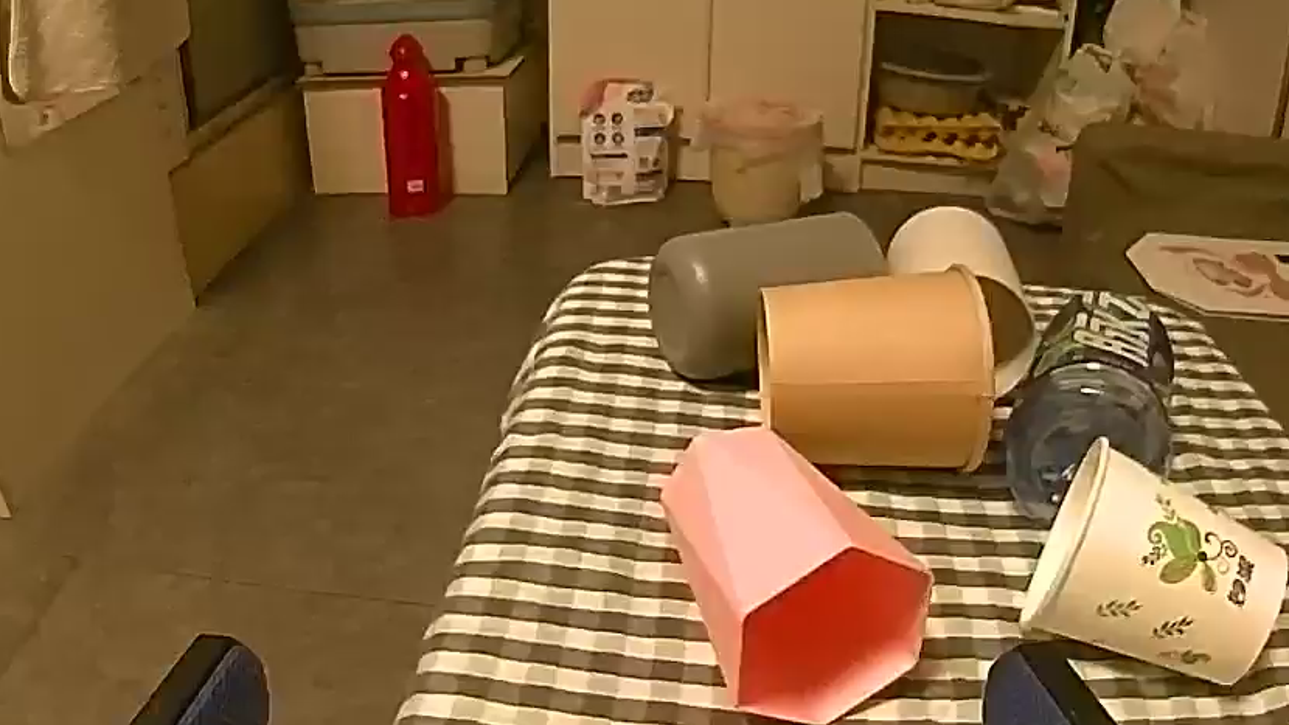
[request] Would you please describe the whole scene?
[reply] Several cups and other containers lie on their sides on a checkered cloth, including a pink faceted one, a tan one and a white one with a green leafy design. Two dark gripper tips show at the bottom edge. Behind them is a room with a grey floor, a red bottle, a lined bin, pale cabinets and some plastic bags.
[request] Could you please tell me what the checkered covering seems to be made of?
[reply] Woven fabric
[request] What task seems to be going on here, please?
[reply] Possibly picking up or sorting containers
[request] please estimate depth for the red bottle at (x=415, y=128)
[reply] 1922 mm
